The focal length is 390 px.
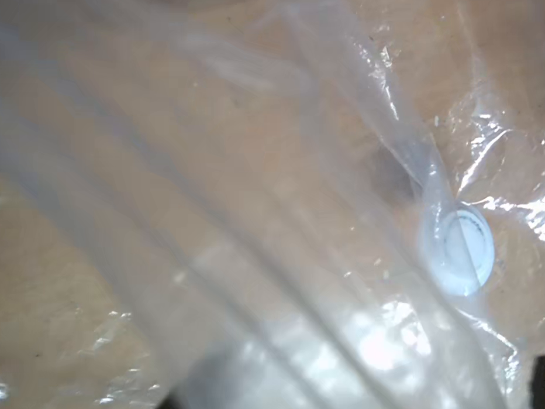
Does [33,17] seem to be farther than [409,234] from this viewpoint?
No

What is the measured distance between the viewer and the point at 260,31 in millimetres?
247

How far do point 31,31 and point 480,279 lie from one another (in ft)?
1.083

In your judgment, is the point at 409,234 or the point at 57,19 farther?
the point at 409,234

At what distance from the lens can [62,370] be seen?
0.847ft

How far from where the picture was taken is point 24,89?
0.773 feet

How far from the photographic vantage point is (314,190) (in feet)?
0.857

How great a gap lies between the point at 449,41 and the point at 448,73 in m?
0.023

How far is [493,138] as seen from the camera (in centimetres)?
28.1

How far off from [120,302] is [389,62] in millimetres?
219

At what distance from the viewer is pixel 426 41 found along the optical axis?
263 mm

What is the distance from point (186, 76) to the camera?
0.804ft

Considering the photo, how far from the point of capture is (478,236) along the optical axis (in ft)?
0.949

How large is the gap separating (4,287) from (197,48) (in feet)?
0.507

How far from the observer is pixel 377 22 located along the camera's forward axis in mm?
256

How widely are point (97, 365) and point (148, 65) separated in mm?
161

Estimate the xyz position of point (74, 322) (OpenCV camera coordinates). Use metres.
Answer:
(-0.103, 0.058, 0.255)

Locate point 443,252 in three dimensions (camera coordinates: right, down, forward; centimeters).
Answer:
(13.1, 3.5, 28.5)

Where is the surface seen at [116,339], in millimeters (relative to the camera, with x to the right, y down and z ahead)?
(-83, 69, 260)

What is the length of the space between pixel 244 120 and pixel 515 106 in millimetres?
217
